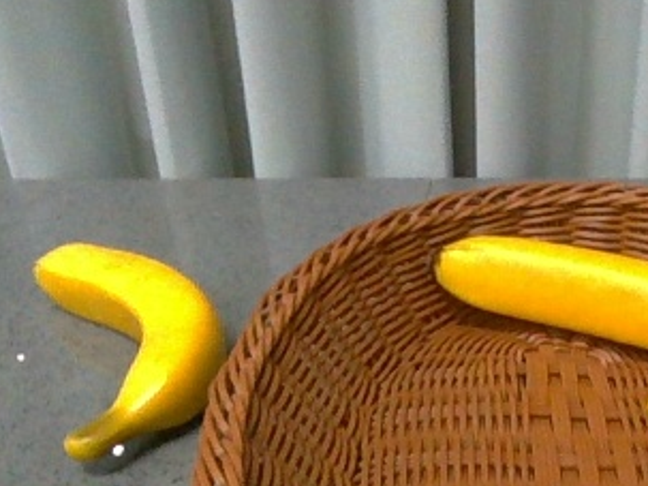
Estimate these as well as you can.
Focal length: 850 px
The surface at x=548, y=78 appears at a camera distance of 639 millimeters.
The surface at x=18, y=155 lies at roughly 715 millimeters from the camera.
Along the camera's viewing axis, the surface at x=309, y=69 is 667 millimeters out.
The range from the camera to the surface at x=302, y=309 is 356 millimeters.
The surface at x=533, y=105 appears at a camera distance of 643 millimeters.
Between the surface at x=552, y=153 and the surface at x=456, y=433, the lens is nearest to the surface at x=456, y=433.
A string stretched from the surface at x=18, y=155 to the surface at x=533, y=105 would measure 402 millimeters.
